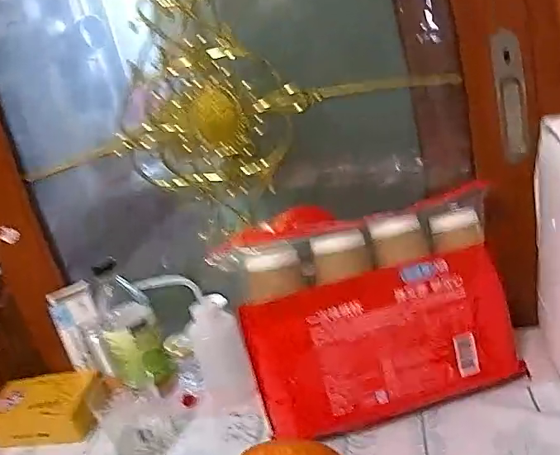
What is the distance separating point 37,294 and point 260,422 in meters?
0.431

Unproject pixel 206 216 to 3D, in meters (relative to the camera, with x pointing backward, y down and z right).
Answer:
(-0.694, -0.017, -0.099)

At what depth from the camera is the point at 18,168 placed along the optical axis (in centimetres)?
67.8

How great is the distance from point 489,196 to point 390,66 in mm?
196

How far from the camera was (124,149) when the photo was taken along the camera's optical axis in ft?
2.191

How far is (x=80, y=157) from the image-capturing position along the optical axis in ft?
2.218

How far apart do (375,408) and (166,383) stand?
30.8cm

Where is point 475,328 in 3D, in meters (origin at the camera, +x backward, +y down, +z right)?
(-0.492, 0.097, 0.204)

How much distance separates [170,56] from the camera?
0.613 metres

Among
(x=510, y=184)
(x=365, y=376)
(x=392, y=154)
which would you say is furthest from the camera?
(x=392, y=154)

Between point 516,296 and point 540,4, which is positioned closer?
point 540,4

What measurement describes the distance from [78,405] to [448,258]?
49.4 centimetres

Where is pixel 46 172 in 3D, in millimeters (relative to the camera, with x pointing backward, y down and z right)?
(-683, -98, -334)

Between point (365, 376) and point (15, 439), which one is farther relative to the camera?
point (15, 439)

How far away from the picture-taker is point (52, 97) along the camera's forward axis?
649 mm

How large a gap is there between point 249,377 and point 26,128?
1.563 feet

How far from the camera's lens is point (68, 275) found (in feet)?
2.410

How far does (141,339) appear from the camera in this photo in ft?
2.023

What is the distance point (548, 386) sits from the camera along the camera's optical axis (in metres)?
0.494

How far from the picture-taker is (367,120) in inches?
24.11

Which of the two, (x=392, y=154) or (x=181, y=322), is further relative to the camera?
(x=181, y=322)

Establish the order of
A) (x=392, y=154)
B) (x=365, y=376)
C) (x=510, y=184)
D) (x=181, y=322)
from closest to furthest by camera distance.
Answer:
(x=365, y=376) < (x=510, y=184) < (x=392, y=154) < (x=181, y=322)

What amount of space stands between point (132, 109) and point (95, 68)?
8.2 cm
